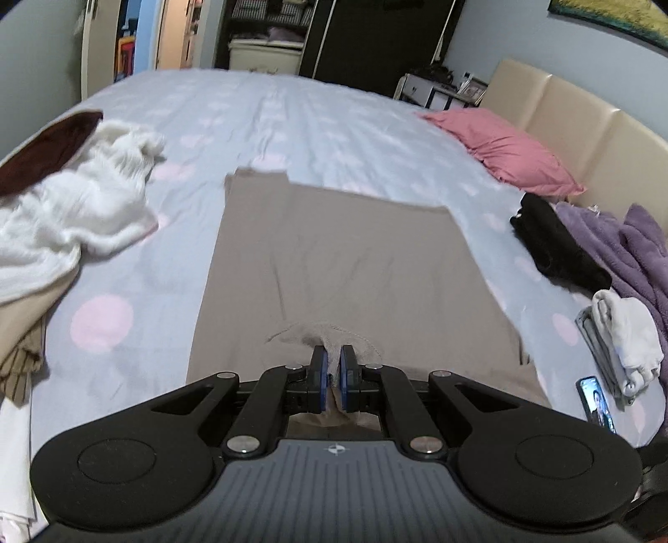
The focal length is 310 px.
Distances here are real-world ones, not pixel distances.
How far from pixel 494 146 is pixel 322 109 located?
2.114 ft

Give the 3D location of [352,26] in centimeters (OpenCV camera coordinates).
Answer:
(11.6, -187.3, 176.0)

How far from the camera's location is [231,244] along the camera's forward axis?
34.6cm

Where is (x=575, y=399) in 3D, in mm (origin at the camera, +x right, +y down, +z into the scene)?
(344, 174, 325)

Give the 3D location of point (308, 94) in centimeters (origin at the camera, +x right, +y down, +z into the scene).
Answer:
(-10.9, -71.1, 105.1)

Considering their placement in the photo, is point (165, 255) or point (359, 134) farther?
point (359, 134)

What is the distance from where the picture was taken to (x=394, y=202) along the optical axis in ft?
1.783

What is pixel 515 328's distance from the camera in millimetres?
393

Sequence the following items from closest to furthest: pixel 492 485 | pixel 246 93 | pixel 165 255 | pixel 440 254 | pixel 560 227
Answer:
pixel 492 485 < pixel 165 255 < pixel 440 254 < pixel 560 227 < pixel 246 93

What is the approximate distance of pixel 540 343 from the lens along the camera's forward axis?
0.387m

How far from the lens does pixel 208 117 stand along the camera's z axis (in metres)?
0.661

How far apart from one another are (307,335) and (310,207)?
230 millimetres

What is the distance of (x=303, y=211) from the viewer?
0.440 m

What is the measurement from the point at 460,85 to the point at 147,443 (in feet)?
7.809

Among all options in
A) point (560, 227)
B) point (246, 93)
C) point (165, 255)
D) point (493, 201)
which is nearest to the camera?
point (165, 255)

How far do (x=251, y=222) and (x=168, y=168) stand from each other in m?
0.219

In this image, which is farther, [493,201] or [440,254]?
[493,201]

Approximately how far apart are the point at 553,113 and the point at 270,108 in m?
1.273

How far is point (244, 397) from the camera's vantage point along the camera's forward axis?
0.087m

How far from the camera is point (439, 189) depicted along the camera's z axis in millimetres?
668

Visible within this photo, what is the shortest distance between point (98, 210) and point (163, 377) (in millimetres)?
205

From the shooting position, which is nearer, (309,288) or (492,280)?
(309,288)

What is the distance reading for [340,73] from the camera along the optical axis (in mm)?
2018
